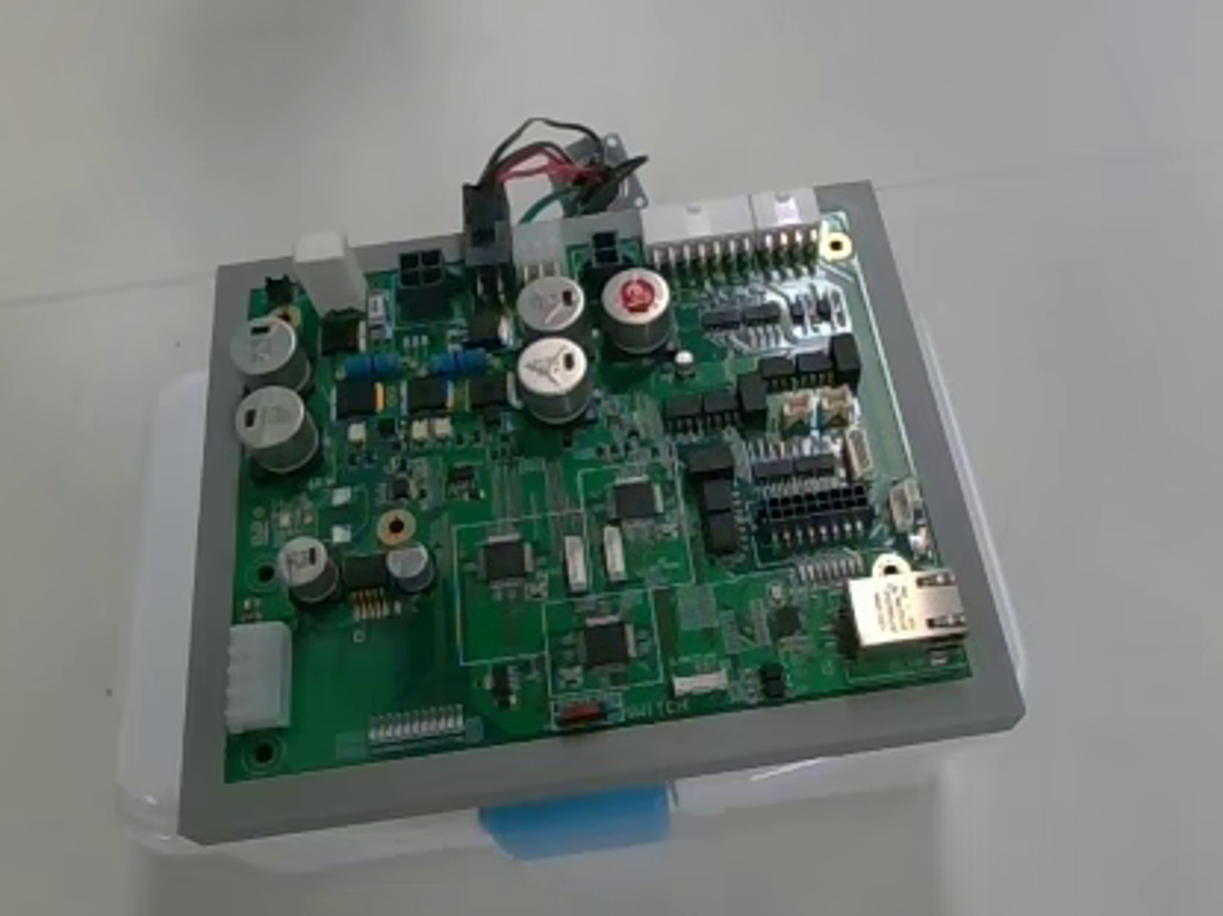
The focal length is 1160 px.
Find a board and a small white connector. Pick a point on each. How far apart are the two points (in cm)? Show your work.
Board: at (744, 499), depth ≈ 29.2 cm
Small white connector: at (257, 661), depth ≈ 27.0 cm
Offset across the image ≈ 12.1 cm
Depth offset = 29.2 − 27.0 = 2.2 cm
Total distance = √(offset across the image² + depth offset²) = √(12.1² + 2.2²) = 12.3 cm
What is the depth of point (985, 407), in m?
0.47
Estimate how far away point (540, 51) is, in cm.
58.3
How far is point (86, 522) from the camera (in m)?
0.46
